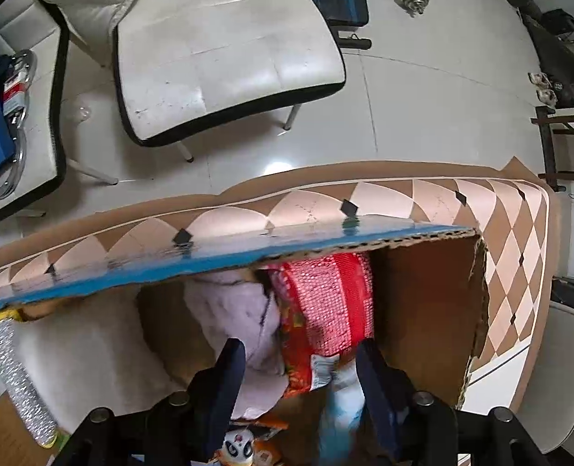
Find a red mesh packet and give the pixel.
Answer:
(334, 302)

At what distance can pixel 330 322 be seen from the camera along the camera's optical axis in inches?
5.68

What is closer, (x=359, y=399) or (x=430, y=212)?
(x=359, y=399)

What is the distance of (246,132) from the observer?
783 mm

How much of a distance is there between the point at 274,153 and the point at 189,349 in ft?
2.341

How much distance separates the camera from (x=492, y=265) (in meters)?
0.230

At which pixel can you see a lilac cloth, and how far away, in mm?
(246,317), 144 mm

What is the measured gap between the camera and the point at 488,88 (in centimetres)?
100.2

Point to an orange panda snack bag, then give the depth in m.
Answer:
(252,459), 0.151 m

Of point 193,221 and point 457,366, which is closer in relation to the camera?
point 457,366

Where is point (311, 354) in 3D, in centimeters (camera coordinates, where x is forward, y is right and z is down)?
(14.7, 1.3, 6.7)

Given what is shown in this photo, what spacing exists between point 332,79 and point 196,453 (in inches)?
21.95

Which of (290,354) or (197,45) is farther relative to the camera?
(197,45)

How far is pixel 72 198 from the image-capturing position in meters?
0.670

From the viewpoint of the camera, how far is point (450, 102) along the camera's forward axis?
0.955 meters

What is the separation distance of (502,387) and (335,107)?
861 mm

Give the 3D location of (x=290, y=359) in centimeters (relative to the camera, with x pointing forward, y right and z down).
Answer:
(15.2, 0.2, 7.3)

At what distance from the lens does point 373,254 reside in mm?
178

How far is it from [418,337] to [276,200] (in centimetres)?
12.4

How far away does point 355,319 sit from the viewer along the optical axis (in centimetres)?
14.9
